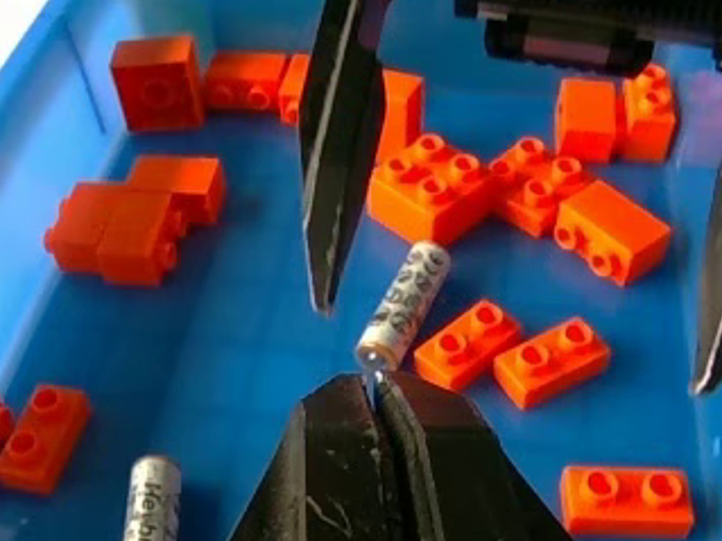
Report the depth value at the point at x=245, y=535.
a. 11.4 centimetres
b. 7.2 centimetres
b
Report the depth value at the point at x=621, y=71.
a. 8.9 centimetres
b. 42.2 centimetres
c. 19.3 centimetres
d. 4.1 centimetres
c
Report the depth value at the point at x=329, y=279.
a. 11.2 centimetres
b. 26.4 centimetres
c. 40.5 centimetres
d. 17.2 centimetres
d
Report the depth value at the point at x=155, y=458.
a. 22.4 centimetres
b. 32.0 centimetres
a
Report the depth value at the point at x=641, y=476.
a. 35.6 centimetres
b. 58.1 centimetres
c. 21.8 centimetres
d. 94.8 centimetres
c
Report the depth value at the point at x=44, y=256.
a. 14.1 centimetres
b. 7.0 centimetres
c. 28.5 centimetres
c
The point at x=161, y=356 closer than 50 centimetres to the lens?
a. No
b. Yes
b
